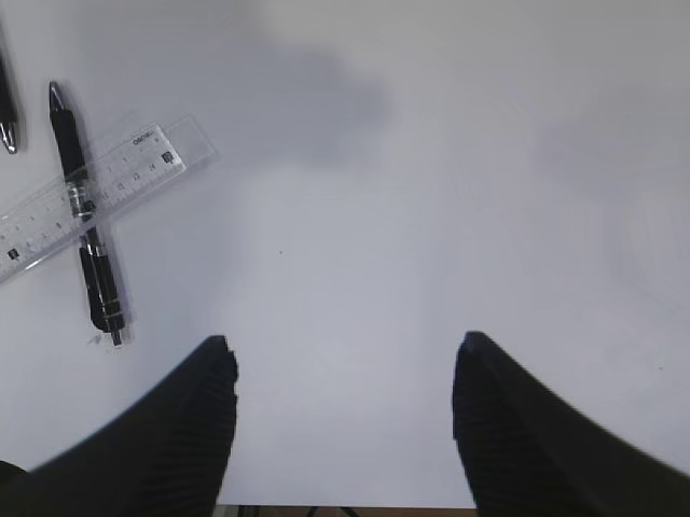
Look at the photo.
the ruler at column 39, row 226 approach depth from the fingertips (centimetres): 17.1
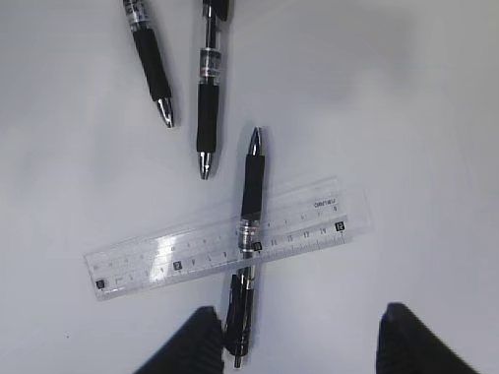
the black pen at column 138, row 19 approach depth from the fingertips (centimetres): 18.9
